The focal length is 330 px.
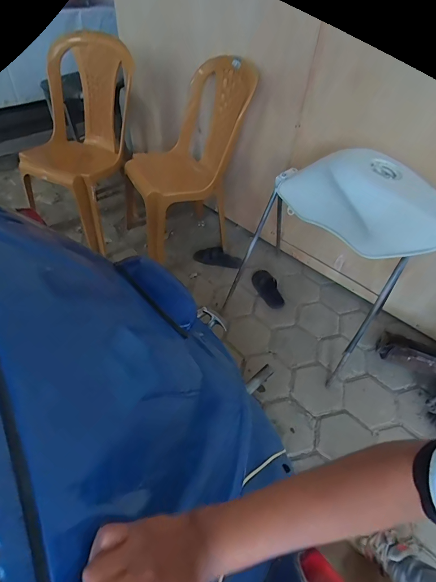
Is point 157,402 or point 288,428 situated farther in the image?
point 288,428

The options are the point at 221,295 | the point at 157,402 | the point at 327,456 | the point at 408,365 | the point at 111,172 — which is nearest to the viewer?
the point at 157,402

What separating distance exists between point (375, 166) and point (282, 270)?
740 millimetres

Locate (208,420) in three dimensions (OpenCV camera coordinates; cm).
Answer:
(-2.5, 32.9, 83.3)

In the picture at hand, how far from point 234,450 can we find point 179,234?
1.335m

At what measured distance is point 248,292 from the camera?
1.629 metres

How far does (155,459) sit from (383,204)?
3.048ft

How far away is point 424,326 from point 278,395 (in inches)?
30.23

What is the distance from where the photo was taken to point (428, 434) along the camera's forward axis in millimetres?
1187

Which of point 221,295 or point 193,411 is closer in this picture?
point 193,411

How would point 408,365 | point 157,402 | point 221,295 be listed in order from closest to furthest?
point 157,402, point 408,365, point 221,295

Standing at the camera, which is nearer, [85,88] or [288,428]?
[288,428]

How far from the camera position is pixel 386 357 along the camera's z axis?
1339mm

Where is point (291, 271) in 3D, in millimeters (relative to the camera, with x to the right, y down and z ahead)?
(386, -103, 1736)

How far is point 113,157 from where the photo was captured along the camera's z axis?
173.6 cm

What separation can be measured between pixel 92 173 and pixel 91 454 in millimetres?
1521

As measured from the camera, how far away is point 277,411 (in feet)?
3.941

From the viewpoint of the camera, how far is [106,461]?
75.2 cm

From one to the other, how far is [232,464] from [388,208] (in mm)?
836

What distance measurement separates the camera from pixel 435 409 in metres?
1.206

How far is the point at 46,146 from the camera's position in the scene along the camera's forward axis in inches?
67.84

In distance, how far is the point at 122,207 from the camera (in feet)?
6.311

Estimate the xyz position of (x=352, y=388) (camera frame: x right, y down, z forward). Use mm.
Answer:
(536, 388, 1307)
